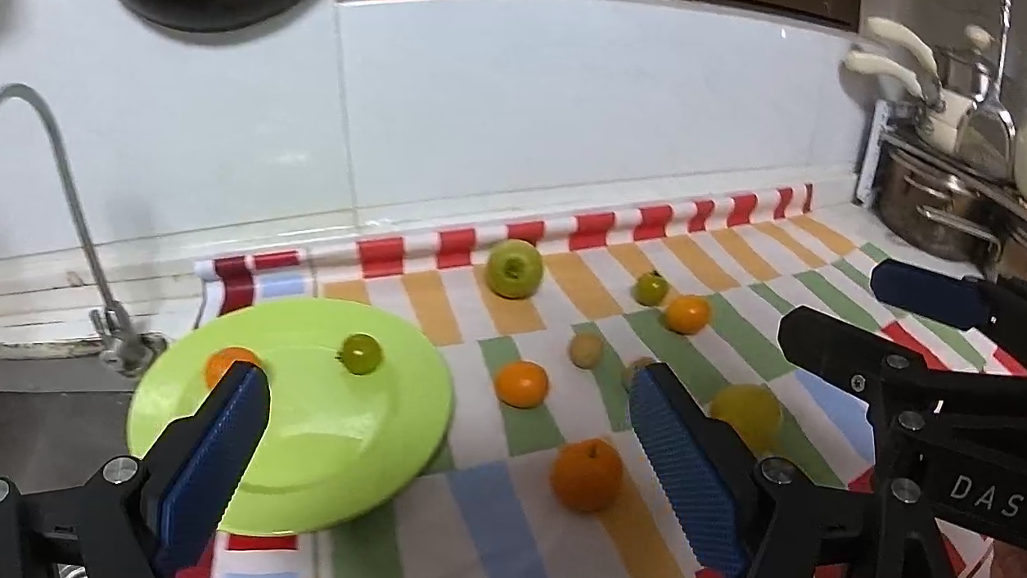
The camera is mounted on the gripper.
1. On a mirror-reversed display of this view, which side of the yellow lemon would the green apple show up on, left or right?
right
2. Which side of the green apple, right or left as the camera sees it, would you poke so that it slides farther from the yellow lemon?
right
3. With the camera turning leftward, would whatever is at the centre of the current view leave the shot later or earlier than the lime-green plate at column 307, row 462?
earlier
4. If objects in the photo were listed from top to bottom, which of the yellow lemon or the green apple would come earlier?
the green apple
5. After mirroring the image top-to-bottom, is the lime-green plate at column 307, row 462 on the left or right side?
left
